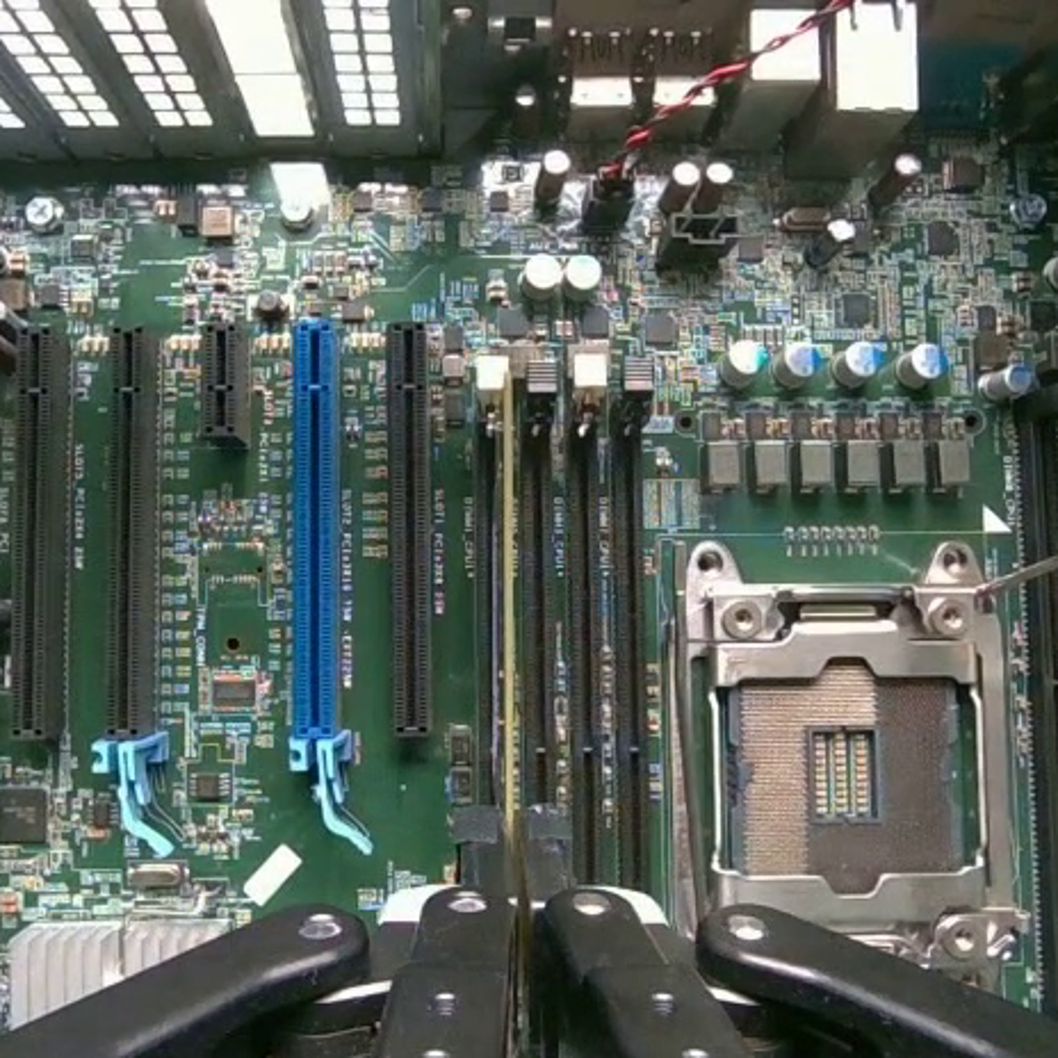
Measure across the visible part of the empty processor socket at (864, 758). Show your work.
True size ≈ 7.0 cm
Edge pixels: (708, 772), (1010, 746)
Size in pixels = √((1010 − 708)² + (772 − 746)²) = 303 px
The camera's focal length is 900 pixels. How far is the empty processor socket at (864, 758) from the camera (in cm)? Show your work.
Depth = focal length × true size / size in pixels = 900 × 7.0 / 303 = 20.8 cm
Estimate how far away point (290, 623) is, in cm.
20.4
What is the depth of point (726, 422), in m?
0.21
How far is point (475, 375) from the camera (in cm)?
20.8
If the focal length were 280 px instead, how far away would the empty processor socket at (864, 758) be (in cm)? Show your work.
Depth = focal length × true size / size in pixels = 280 × 7.0 / 303 = 6.5 cm
